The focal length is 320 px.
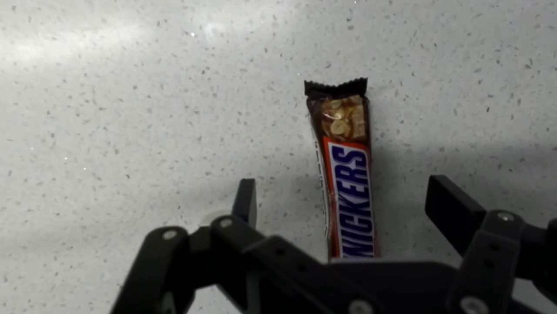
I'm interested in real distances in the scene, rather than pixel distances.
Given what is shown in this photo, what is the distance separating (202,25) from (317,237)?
144mm

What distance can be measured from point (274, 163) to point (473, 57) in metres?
0.13

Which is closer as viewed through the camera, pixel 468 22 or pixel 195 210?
pixel 468 22

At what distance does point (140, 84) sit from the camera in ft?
0.62

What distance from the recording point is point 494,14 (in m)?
0.17

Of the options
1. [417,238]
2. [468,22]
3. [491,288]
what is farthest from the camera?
[417,238]

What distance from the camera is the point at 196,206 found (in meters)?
0.20

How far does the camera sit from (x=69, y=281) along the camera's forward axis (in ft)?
0.71

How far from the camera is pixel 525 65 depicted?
17.4 centimetres

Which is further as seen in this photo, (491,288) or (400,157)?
(400,157)

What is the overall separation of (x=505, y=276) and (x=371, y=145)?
11.5cm

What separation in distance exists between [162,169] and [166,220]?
1.34 inches

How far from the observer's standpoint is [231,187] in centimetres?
19.8

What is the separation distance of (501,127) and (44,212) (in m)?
0.29

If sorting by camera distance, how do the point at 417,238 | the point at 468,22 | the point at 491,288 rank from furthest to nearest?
the point at 417,238 > the point at 468,22 > the point at 491,288

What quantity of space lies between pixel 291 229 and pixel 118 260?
4.66 inches

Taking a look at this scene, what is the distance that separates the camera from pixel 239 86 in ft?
0.61

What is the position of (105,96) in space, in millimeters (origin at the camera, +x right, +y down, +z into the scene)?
(-106, -35, 192)

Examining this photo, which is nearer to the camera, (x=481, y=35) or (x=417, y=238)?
(x=481, y=35)

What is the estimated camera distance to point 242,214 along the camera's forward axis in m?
0.12

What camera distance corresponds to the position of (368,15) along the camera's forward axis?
0.573ft

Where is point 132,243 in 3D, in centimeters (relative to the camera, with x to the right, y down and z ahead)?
(-9.8, 5.9, 20.9)

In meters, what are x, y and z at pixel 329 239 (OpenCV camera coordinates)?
(0.028, 0.050, 0.185)
